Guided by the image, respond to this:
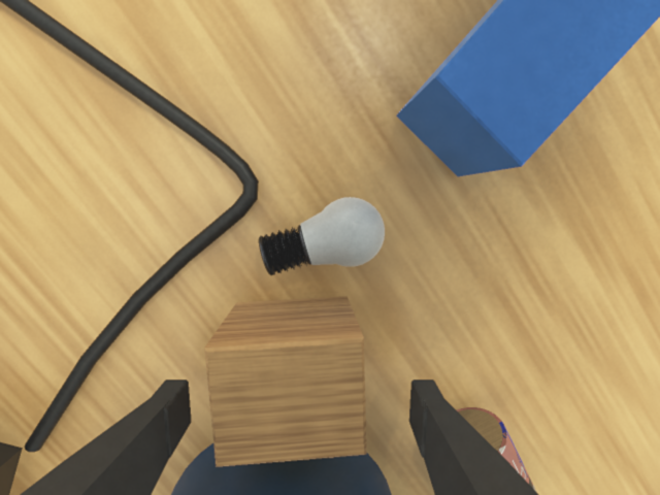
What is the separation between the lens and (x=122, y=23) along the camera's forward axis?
12.7 centimetres

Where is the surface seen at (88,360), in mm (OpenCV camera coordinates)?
(-102, 47, 138)

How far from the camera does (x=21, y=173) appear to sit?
0.435 ft

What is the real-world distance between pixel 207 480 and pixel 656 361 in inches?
8.48

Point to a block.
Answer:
(287, 382)

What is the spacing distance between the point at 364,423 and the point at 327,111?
0.386 ft

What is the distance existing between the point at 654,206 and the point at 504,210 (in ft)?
0.234

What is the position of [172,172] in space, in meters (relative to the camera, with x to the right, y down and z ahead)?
(-0.065, -0.031, 0.136)

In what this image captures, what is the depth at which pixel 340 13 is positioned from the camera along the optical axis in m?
0.132

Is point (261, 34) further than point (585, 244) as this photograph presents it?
No

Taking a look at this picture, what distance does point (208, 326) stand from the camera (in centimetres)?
14.6

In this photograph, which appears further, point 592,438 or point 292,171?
point 592,438

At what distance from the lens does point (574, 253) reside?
0.152m

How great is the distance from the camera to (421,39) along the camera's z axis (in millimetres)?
135

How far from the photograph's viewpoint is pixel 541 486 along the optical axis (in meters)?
0.169

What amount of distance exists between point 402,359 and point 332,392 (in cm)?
6.1

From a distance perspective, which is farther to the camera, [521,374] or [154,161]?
[521,374]

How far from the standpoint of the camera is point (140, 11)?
127mm

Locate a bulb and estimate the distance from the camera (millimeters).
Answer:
[327, 238], 120 millimeters
